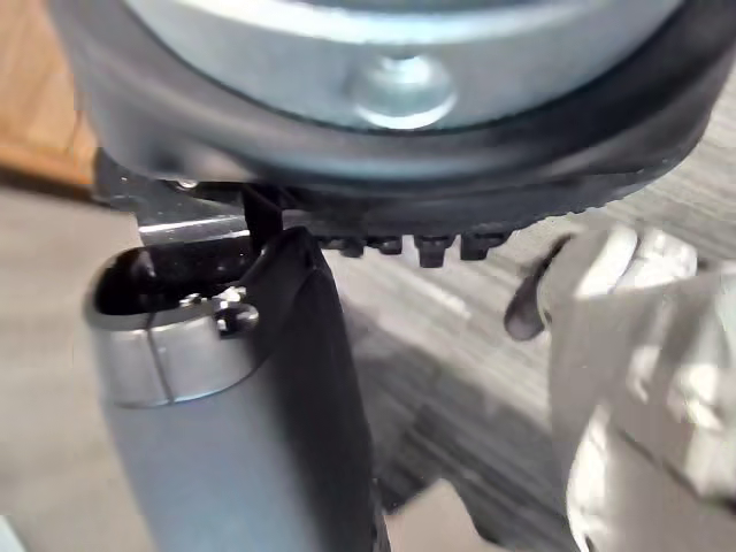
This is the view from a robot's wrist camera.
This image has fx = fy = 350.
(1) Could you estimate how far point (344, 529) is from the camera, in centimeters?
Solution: Roughly 6.6 cm.
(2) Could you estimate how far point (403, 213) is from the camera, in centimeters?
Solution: Roughly 7.3 cm.
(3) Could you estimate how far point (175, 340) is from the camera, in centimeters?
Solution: Roughly 4.6 cm.
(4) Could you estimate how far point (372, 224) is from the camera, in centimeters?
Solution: Roughly 7.8 cm.
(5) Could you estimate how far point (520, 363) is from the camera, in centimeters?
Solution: Roughly 58.9 cm.
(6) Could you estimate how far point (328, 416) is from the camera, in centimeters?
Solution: Roughly 6.3 cm.
